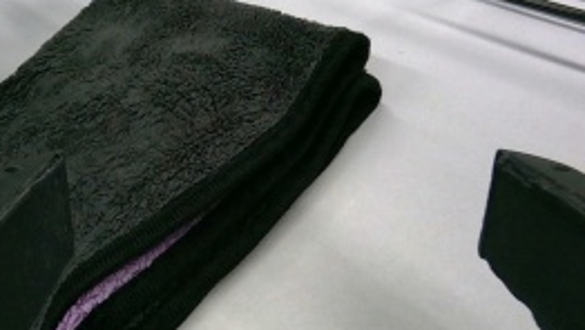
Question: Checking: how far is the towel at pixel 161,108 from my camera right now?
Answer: About 0.181 metres

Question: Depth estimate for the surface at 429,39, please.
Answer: About 0.214 metres

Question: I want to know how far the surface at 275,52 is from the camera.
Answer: About 0.190 metres

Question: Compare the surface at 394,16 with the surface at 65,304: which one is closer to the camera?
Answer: The surface at 65,304

